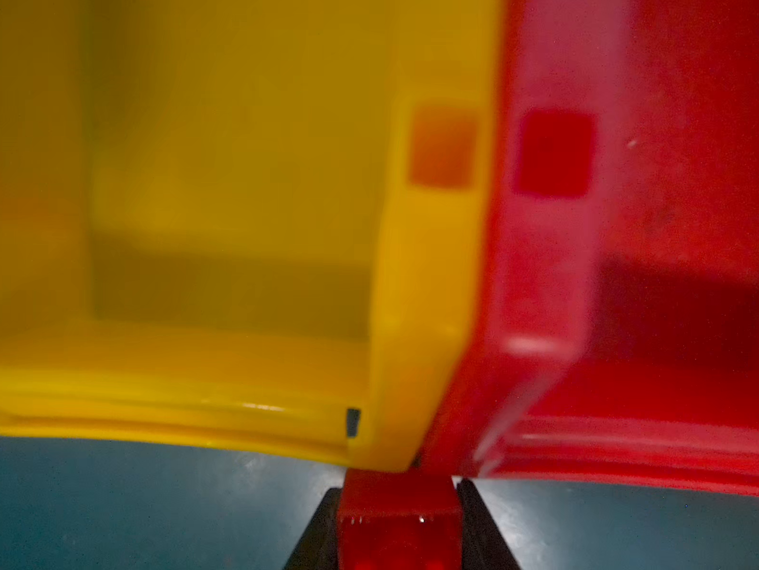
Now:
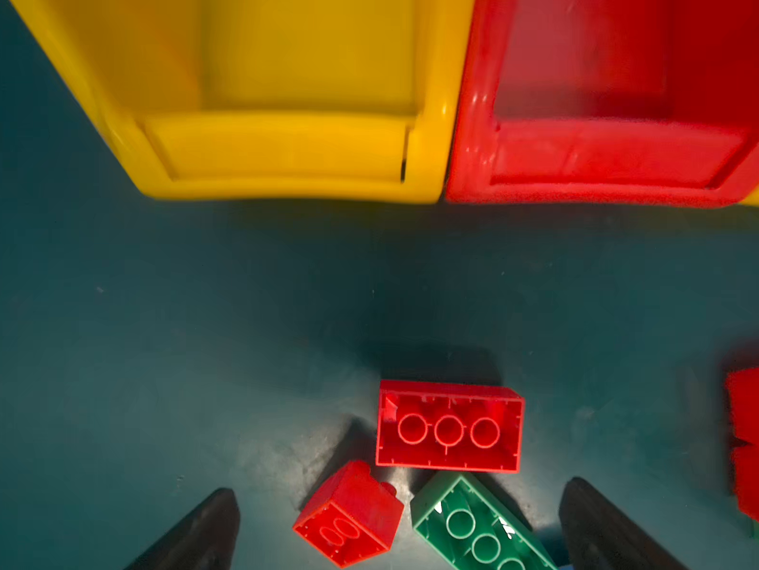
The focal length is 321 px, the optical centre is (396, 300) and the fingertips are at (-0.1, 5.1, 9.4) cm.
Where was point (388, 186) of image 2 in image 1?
[324, 453]
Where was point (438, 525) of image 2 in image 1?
out of view
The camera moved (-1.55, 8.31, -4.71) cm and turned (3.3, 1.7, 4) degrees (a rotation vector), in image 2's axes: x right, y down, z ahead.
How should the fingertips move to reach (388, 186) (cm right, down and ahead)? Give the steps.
Match in image 1: (324, 453)
Lens distortion: small
Corrected for the turn = (324, 453) rotated by (-3.3, -1.7, -4) degrees = (324, 483)
Shift in y = 483 − 186 = 297 px
Pixels from centre = 483 − 300 = 183 px
Depth = (focal length × move down − pixels from centre × move ahead) / shift = (321 × 8.31 − 183 × (-4.71)) / 297 = (2667.51 − (-861.93)) / 297 = 3529.44 / 297 = 11.9 cm
Right of the camera ≈ -0.3 cm
Down from the camera ≈ -3.9 cm
Offset = (right, down, depth) − fingertips = (-0.3, -3.9, 11.9) − (-0.1, 5.1, 9.4) = (-0.2, -9.0, 2.5) cm
Would the fingertips close on that exact spot? no
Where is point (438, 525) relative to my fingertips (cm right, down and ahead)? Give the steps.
Match in image 1: out of view, so can't triangulate
Depth by eye ≈ 15.3 cm
Right of the camera ≈ 2.0 cm
Down from the camera ≈ 10.0 cm
Offset = (right, down, depth) − fingertips = (2.0, 10.0, 15.3) − (-0.1, 5.1, 9.4) = (2.1, 4.9, 5.9) cm
Would the fingertips close on that exact spot? no
